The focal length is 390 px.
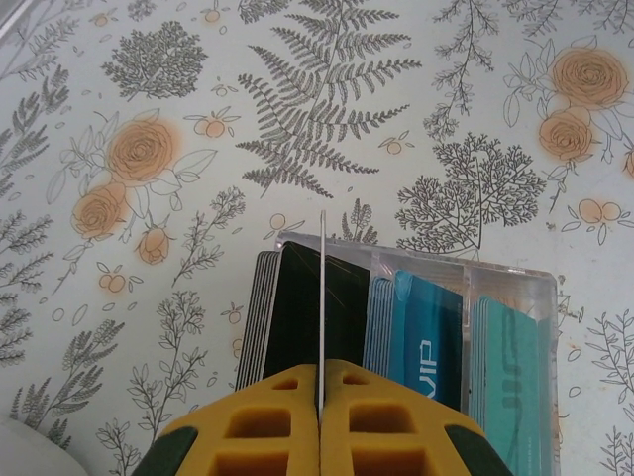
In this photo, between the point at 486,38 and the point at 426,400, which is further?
the point at 486,38

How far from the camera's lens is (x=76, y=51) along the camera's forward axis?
0.242m

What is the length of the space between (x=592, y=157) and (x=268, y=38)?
0.193m

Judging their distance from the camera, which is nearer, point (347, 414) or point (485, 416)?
point (347, 414)

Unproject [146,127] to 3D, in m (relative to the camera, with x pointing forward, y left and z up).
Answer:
(0.223, 0.096, 0.064)

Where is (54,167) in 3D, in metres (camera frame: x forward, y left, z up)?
(0.219, 0.146, 0.040)

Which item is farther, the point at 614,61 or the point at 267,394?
the point at 614,61

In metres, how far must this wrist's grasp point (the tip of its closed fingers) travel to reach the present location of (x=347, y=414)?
0.027

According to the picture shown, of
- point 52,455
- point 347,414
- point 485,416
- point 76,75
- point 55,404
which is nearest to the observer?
point 347,414

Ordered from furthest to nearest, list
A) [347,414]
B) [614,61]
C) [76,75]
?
[76,75], [614,61], [347,414]

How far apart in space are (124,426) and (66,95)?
19.2 centimetres

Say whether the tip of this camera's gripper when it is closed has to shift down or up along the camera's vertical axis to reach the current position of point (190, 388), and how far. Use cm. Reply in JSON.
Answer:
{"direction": "down", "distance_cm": 3.5}

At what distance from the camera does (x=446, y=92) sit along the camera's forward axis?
217 millimetres

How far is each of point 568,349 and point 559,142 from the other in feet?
0.349

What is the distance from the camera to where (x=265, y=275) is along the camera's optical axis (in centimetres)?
12.1

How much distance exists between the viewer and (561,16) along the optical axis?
227 mm

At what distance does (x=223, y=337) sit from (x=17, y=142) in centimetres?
17.1

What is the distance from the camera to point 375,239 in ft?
0.643

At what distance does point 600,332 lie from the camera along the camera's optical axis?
0.580ft

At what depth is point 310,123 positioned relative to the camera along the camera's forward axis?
0.217 metres

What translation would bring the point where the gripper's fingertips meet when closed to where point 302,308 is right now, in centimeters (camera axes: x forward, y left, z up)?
(2.5, 0.5, 1.4)

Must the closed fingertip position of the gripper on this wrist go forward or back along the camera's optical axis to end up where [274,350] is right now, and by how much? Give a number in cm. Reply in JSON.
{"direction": "forward", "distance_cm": 1.9}

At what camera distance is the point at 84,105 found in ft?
0.755

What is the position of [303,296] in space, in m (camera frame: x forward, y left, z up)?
(0.119, 0.003, -0.018)

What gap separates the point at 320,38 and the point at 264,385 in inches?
8.50

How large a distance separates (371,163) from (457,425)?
0.532ft

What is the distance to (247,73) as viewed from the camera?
229 millimetres
